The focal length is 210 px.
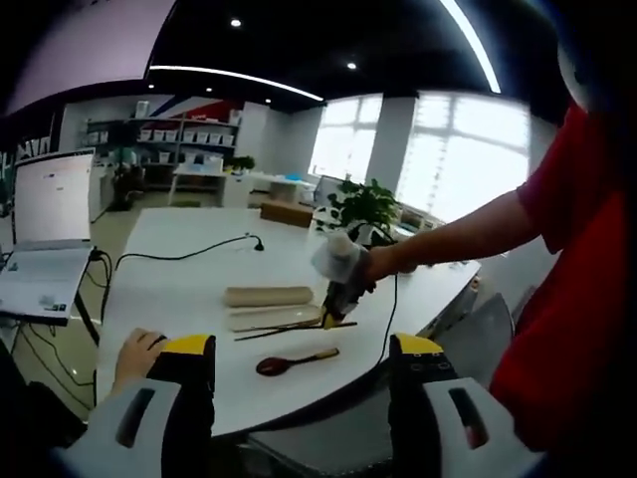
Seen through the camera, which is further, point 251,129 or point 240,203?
point 251,129

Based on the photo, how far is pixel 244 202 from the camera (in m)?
3.101

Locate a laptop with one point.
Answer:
(45, 234)

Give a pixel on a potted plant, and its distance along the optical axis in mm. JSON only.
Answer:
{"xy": [363, 205], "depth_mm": 1186}

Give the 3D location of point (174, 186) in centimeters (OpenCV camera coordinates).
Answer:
(-221.1, -88.3, 281.6)

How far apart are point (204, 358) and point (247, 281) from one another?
542mm

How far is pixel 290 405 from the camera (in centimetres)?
27.5

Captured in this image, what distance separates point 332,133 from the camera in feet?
13.452

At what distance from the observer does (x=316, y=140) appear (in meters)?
4.587

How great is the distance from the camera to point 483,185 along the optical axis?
1.791 metres

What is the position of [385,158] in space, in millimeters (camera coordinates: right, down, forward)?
(1152, -1280, 2957)

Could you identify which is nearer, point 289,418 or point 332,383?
point 289,418

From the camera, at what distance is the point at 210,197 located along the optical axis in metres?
4.090

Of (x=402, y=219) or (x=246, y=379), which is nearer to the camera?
(x=246, y=379)

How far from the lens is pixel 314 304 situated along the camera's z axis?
0.571 metres

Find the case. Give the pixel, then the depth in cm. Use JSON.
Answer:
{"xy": [267, 297], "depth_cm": 53.0}

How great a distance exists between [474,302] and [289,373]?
7.748 feet

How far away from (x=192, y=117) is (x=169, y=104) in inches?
33.06

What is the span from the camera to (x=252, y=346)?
0.384 metres

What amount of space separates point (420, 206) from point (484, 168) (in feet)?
3.480

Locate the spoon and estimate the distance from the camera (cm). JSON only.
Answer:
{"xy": [272, 366], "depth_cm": 33.9}
